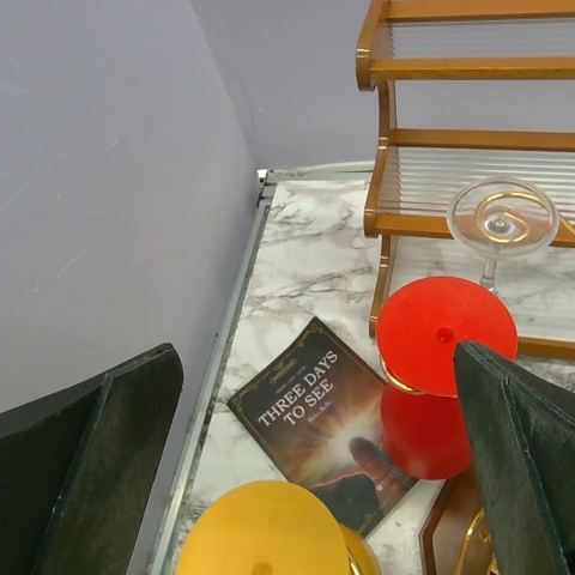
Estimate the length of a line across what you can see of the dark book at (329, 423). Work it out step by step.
True span ≈ 20.4 cm
Endpoints: (271, 365), (402, 497)
Span in the image = √((402 - 271)² + (497 - 365)²) = 186 px
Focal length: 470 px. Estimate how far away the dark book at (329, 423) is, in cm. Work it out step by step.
Depth = focal length · true span / span in the image = 470 · 20.4 / 186 = 51.5 cm
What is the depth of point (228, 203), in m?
0.66
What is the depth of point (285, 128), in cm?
69.9
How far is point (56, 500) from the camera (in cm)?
8.3
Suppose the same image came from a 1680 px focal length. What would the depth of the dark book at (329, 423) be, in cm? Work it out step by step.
Depth = focal length · true span / span in the image = 1680 · 20.4 / 186 = 184.3 cm
